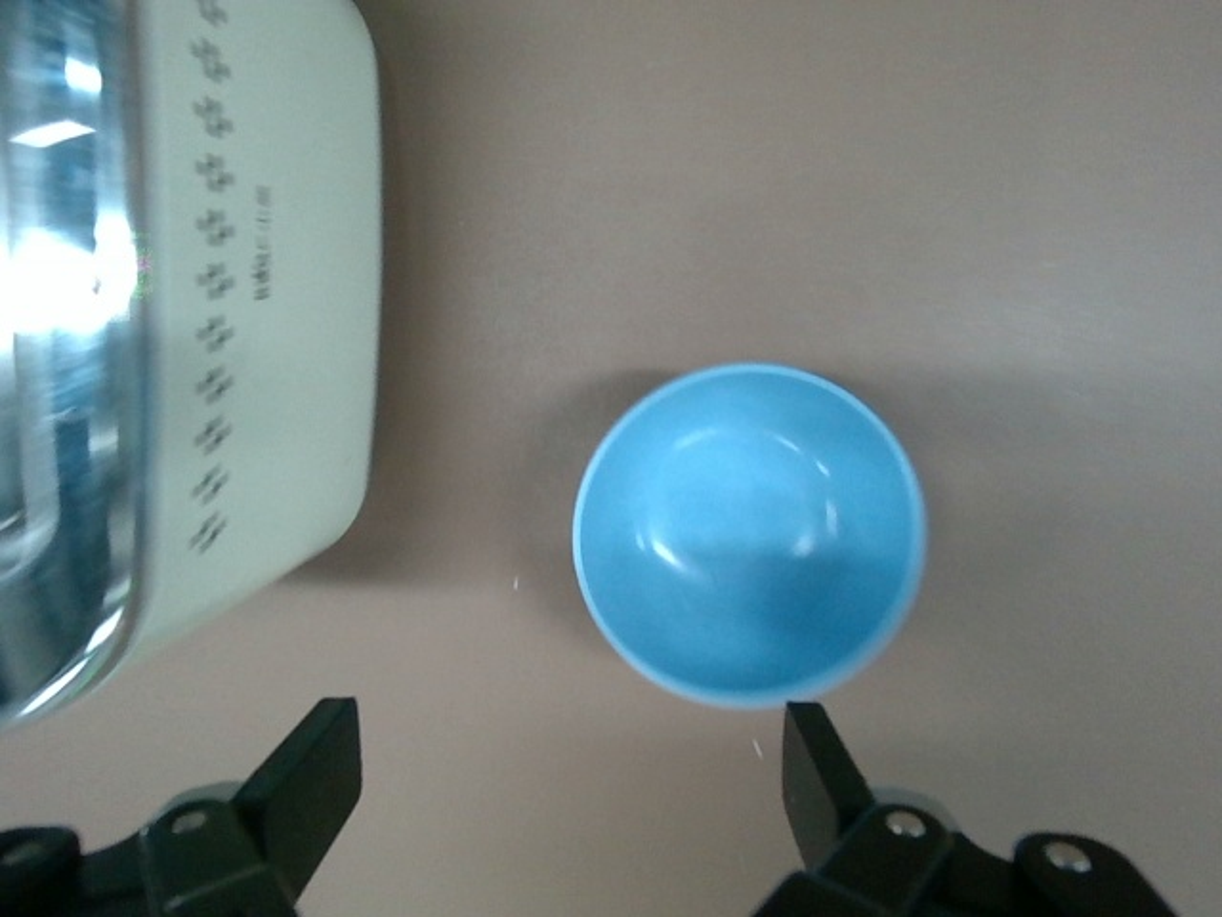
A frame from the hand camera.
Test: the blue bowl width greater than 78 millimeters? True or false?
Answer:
True
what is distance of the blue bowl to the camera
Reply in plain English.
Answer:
The z-distance from the camera to the blue bowl is 327 millimeters.
